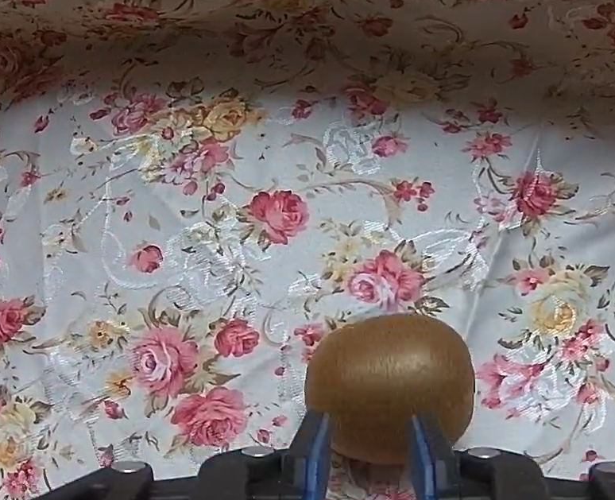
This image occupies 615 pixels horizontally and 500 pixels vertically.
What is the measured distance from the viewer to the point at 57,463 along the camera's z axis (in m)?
0.218

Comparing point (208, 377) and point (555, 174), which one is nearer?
point (208, 377)

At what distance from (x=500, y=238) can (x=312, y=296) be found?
0.081 meters

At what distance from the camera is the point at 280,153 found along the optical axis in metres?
0.262

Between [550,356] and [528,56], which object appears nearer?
[550,356]

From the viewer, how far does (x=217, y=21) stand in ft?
0.903

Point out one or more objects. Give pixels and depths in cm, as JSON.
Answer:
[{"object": "kiwi", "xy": [391, 385], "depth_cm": 16.7}]

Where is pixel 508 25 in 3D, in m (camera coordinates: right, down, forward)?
(0.088, -0.102, 0.242)

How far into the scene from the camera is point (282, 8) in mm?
264

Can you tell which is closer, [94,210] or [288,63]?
[94,210]

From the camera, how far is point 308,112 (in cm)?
27.0

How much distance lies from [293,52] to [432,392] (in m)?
0.189

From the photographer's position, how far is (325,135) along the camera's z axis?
0.264 metres

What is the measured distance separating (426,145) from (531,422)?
12.8 cm

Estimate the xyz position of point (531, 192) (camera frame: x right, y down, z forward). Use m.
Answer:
(0.097, -0.026, 0.246)

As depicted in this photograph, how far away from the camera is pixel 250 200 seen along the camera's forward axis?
254 millimetres

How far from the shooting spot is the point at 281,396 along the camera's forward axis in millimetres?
222

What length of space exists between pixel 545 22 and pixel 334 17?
0.322 feet
